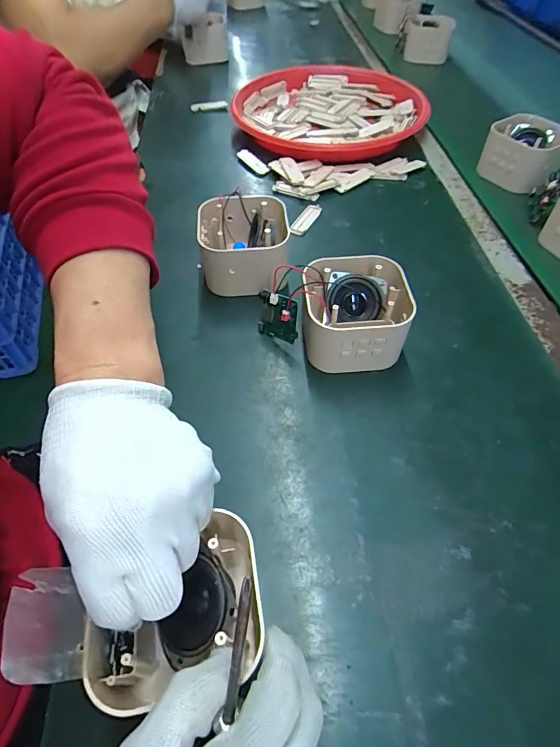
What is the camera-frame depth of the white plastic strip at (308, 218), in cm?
51.5
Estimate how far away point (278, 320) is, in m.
0.380
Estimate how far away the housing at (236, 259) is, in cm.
43.6
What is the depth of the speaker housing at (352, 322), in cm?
37.6
